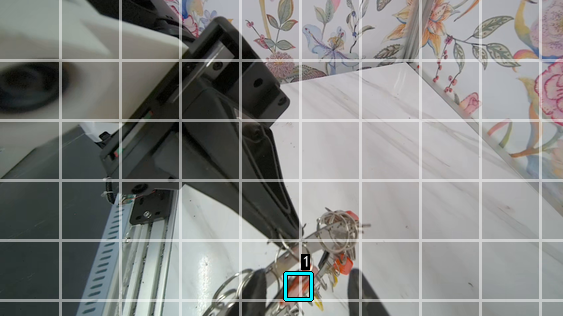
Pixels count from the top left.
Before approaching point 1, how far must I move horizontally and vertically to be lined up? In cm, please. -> 0 left, then 2 down
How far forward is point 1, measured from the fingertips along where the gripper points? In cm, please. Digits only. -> 1
